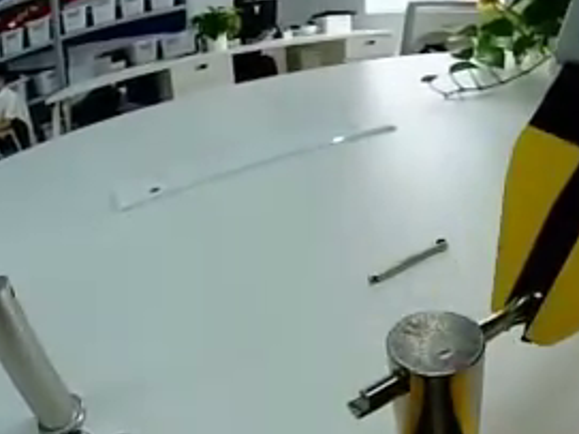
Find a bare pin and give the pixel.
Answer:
(16, 355)

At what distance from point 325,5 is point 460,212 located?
486.3 cm

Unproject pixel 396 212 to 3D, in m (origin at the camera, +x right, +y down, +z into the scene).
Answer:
(0.069, -0.003, 0.287)

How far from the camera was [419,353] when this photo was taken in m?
0.083

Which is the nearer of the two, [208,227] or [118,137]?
[208,227]

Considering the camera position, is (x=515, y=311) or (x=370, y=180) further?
(x=370, y=180)

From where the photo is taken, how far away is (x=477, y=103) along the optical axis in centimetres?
55.5

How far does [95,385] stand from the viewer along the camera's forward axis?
18.4 centimetres

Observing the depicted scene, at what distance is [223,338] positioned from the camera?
0.200 meters

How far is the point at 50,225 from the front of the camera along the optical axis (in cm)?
38.5

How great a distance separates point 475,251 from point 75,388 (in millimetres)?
217

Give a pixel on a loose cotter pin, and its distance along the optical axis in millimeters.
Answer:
[411,259], 227 millimeters

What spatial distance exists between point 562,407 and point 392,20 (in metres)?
4.082

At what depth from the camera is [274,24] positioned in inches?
139.52

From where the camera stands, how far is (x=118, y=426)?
160 millimetres

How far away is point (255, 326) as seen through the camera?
204 mm

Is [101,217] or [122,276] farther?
[101,217]

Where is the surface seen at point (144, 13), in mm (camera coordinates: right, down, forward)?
(-1715, -2159, 4444)

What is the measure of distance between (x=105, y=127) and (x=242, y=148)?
478mm
